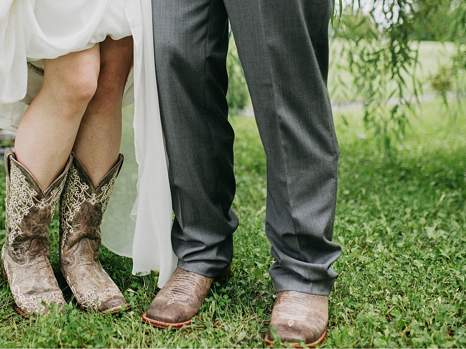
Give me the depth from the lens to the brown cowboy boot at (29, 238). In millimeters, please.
About 1512 millimeters
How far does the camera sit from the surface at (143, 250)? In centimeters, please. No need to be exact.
About 154 centimeters
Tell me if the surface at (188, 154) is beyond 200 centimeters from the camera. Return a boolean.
False
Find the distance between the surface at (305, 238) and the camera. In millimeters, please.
About 1398 millimeters
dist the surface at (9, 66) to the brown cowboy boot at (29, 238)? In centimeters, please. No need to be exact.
About 38 centimeters
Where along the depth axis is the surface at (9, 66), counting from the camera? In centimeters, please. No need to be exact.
About 136 centimeters
